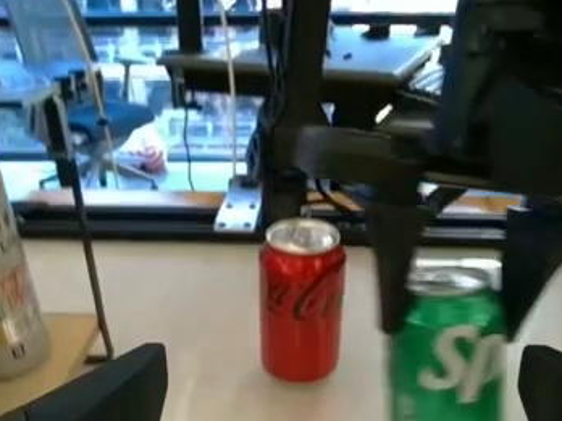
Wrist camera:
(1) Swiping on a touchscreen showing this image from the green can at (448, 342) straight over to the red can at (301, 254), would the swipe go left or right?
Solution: Left.
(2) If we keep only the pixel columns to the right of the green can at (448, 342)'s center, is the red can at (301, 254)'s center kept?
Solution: No.
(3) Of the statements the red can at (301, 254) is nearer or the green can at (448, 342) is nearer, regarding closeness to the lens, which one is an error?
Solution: The red can is nearer.
